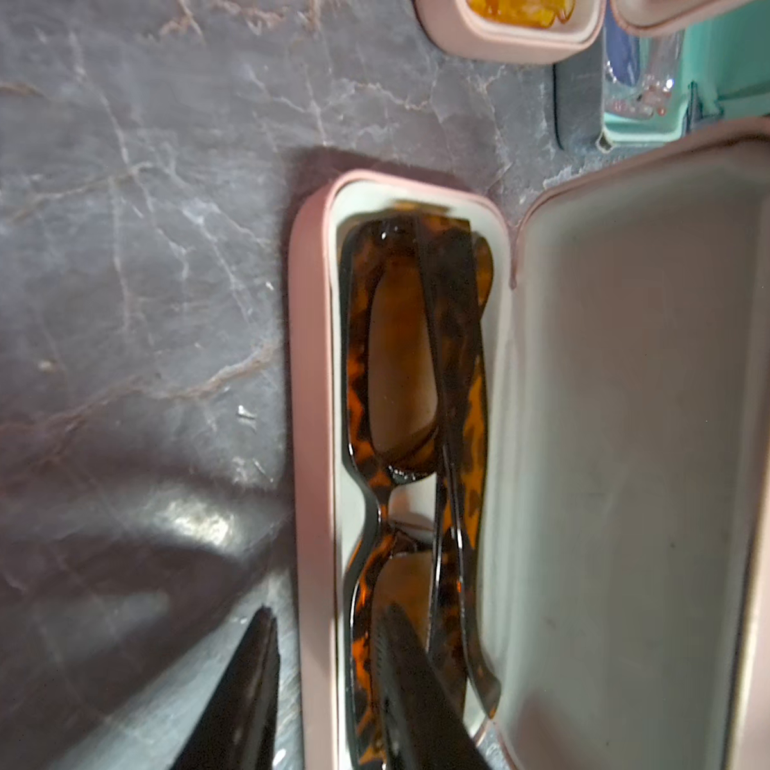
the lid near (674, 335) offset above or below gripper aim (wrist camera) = Up 6 centimetres.
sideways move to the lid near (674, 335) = Right 7 centimetres.
